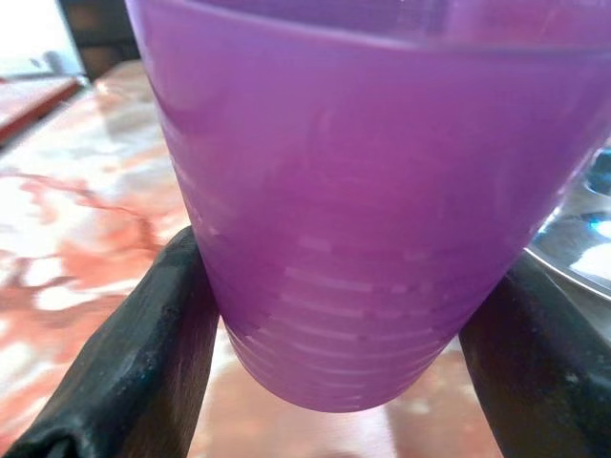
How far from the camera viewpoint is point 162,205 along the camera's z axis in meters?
0.31

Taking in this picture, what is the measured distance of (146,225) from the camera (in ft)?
0.94

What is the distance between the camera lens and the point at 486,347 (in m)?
0.07

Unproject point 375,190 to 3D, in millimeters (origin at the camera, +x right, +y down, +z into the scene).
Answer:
(9, -5, 52)

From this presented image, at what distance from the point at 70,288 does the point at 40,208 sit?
0.406 feet

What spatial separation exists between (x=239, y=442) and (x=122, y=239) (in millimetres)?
177

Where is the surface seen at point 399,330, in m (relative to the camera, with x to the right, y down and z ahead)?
(0.015, 0.017, 0.062)

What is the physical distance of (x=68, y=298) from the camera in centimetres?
22.8

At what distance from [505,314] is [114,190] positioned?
34.0 cm

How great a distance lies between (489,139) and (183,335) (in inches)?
2.10

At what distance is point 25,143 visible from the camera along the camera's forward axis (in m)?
0.45

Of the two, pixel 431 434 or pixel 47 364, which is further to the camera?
pixel 47 364

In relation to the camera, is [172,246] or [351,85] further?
[172,246]

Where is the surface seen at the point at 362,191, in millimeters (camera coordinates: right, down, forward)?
(8, -5, 52)

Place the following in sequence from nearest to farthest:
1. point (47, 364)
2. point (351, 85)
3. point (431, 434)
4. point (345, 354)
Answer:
point (351, 85) → point (345, 354) → point (431, 434) → point (47, 364)

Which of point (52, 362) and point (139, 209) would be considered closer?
point (52, 362)

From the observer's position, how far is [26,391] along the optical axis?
18.0cm

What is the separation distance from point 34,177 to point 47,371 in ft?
0.83

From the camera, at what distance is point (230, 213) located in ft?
0.19

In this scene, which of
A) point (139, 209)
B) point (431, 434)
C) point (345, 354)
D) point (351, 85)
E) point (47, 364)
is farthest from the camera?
point (139, 209)

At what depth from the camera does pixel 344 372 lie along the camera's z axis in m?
0.07

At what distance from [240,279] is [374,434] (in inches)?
4.89

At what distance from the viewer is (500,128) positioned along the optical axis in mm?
48
